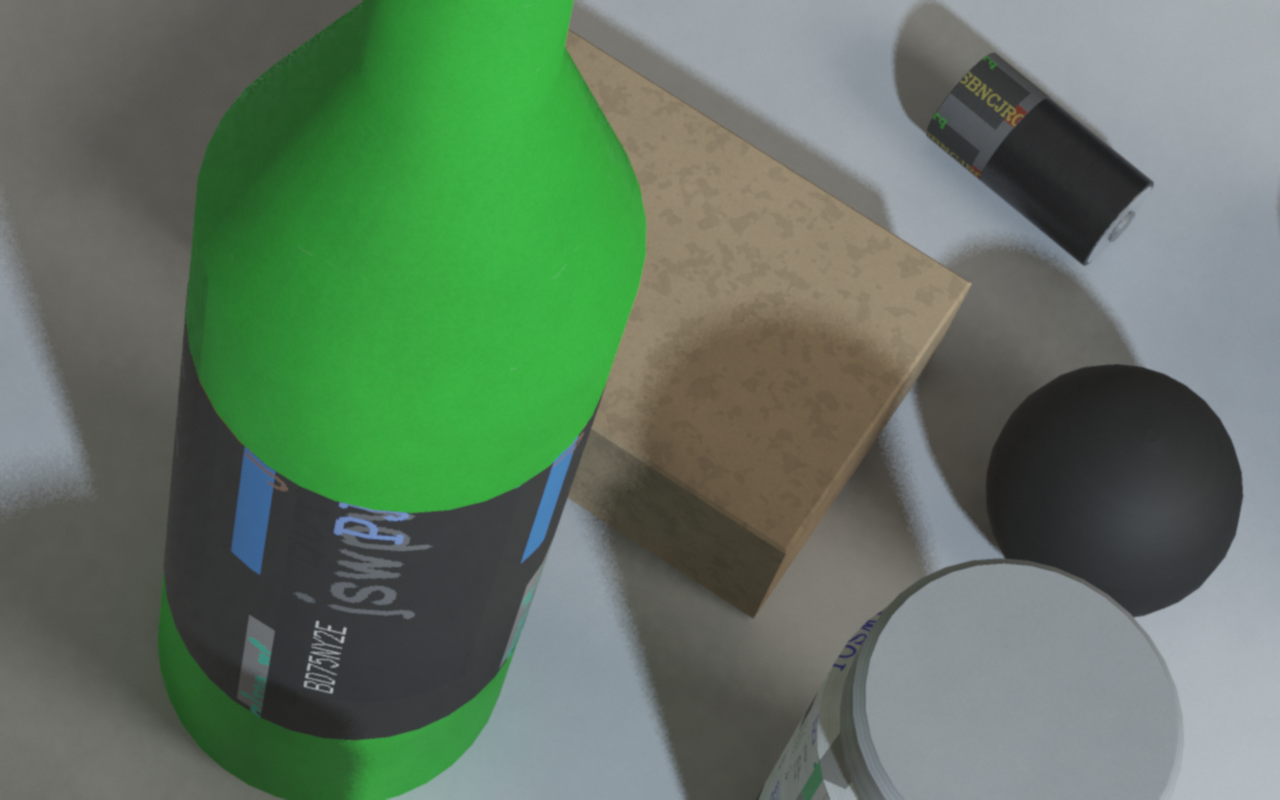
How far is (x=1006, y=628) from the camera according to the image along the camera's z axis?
1.992 ft

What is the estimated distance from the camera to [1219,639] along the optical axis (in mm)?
744

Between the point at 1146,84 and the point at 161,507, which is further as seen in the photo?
the point at 1146,84

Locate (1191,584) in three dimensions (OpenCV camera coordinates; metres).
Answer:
(0.121, 0.040, 0.711)

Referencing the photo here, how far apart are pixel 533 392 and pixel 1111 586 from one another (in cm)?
21.4

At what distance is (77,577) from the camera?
0.705 meters

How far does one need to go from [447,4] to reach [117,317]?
288 mm

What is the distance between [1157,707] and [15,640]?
9.74 inches

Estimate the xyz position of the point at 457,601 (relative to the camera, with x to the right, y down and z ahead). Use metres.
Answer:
(-0.034, 0.037, 0.601)

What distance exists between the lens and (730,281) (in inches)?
28.41

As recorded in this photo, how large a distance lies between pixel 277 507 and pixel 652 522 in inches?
6.39

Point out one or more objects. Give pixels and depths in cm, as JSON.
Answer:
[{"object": "battery", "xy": [1039, 158], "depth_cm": 76.6}]

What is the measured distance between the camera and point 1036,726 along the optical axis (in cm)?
59.9

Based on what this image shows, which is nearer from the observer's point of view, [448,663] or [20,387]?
[448,663]

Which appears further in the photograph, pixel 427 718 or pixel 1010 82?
pixel 1010 82

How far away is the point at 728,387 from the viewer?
27.93 inches

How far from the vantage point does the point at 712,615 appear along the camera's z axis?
725mm

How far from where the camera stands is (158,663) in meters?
0.699
